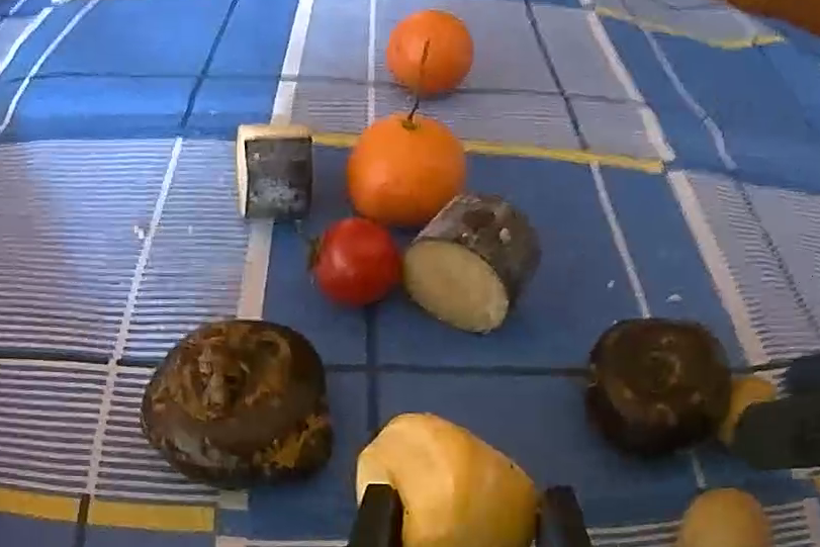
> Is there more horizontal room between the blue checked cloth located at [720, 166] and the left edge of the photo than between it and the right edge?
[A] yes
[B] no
A
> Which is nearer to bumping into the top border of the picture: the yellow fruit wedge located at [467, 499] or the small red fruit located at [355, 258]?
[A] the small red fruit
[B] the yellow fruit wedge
A
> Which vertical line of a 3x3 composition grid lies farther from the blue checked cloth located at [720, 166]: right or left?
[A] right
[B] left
B
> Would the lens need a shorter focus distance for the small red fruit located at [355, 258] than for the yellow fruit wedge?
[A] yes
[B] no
B
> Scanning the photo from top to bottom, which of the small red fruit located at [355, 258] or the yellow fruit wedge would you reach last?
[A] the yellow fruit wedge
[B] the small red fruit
A
